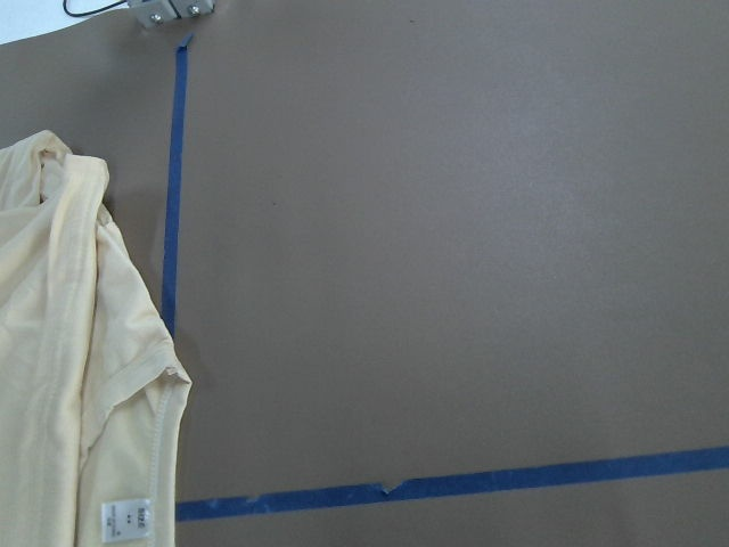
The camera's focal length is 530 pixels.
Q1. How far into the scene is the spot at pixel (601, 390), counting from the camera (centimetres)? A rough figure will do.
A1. Around 28 centimetres.

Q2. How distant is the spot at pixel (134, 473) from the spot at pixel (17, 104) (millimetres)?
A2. I get 336 millimetres.

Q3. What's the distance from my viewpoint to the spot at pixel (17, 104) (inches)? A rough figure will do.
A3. Maybe 17 inches.

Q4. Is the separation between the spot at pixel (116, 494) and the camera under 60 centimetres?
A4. yes

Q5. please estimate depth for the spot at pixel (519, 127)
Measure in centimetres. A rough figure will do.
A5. The spot at pixel (519, 127) sits about 34 centimetres away.

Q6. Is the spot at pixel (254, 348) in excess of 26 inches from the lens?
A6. no

